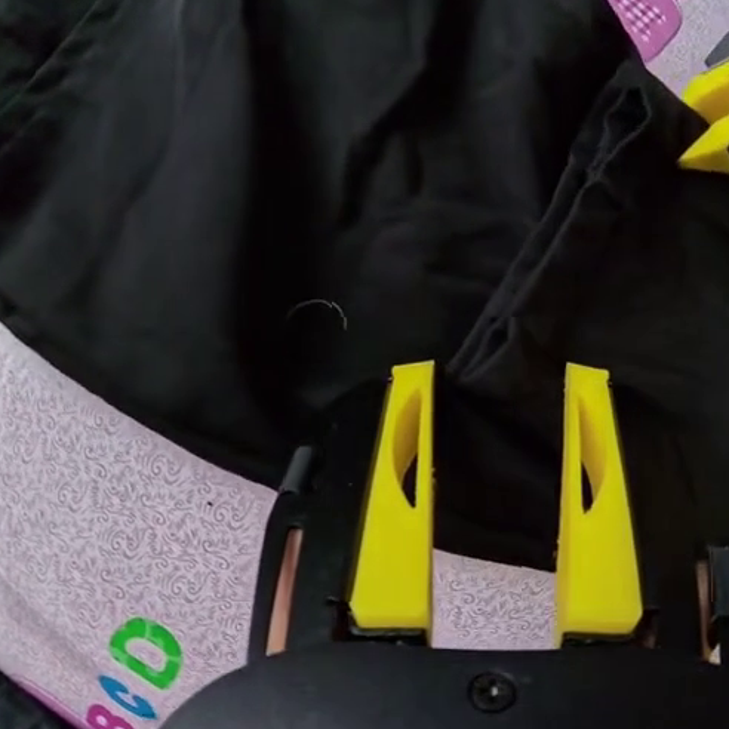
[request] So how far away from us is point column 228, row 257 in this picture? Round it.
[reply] 0.17 m
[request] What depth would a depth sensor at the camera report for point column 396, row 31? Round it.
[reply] 0.17 m
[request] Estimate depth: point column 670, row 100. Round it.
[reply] 0.16 m
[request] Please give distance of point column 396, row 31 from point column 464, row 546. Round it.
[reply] 0.26 m
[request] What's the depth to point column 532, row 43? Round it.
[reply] 0.17 m
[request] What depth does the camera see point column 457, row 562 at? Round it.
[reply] 0.20 m
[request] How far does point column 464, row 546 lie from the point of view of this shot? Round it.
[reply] 0.19 m
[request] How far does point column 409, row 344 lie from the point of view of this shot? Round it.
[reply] 0.19 m
